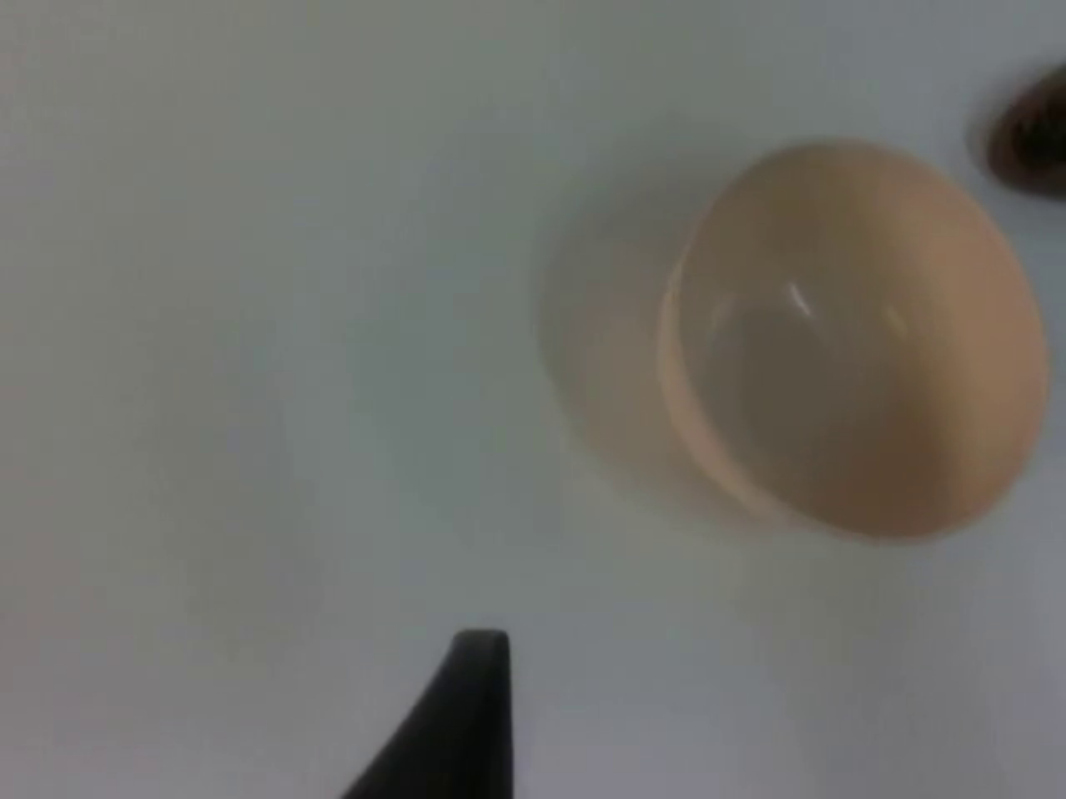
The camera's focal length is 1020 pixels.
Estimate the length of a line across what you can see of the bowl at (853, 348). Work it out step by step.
Real span ≈ 13.8 cm
Opposite edges: (824, 522), (890, 150)
Span in the image = √((890 - 824)² + (522 - 150)²) = 378 px
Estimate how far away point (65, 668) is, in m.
0.319
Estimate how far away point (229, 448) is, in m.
0.350
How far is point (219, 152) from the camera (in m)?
0.376
